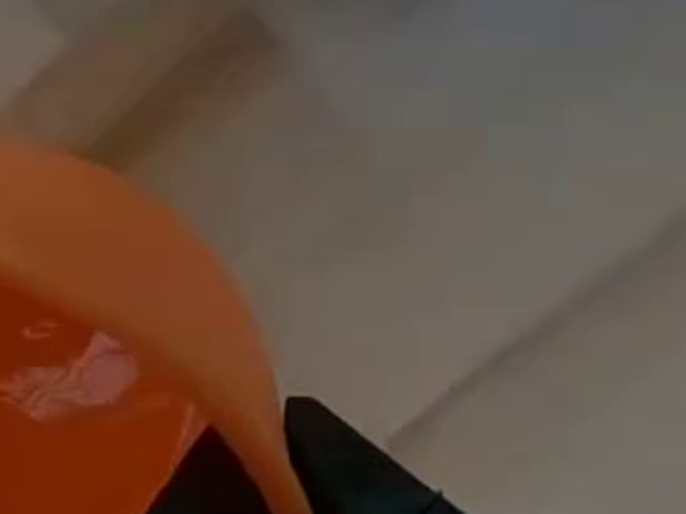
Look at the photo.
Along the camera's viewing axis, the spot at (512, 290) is 15.7 centimetres out.
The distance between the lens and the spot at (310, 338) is 14.8 centimetres.
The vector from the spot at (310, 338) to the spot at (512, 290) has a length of 3.9 centimetres.
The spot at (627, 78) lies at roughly 15.1 centimetres from the camera.
